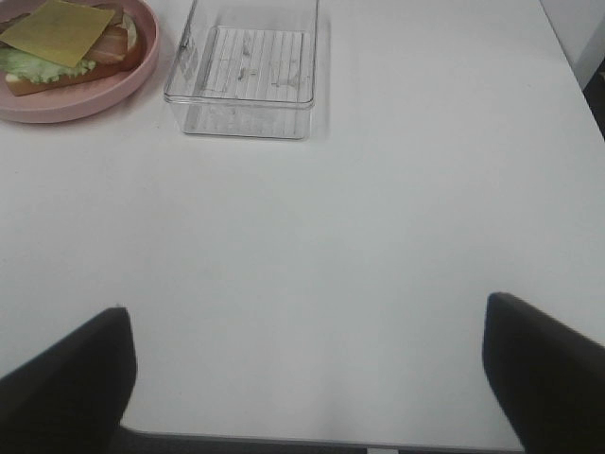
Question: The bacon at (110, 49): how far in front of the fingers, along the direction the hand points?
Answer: ~0.407 meters

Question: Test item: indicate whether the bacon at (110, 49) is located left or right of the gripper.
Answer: Left

